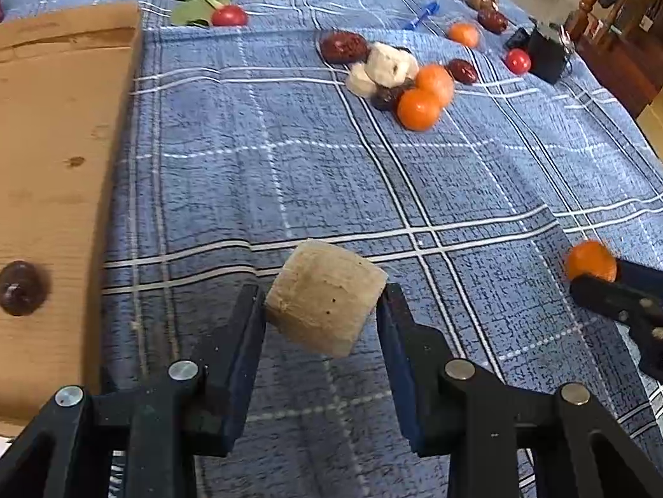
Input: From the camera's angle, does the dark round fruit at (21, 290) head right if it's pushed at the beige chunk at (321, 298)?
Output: Yes
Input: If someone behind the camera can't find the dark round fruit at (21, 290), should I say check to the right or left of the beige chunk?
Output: Left
